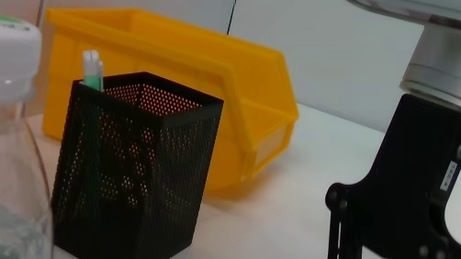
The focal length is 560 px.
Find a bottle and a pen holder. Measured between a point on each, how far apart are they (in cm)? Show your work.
Bottle: pixel (25, 210), depth ≈ 16.3 cm
Pen holder: pixel (138, 146), depth ≈ 33.4 cm
Difference in the image plane ≈ 1.6 cm
Depth difference = 33.4 - 16.3 = 17.1 cm
Straight-line distance = sqrt(difference in the image plane^2 + depth difference^2) = sqrt(1.6^2 + 17.1^2) = 17.2 cm
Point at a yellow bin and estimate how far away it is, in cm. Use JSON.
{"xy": [243, 137], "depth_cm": 45.9}
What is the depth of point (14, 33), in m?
0.15
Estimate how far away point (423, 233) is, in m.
0.33
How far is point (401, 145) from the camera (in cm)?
35.2
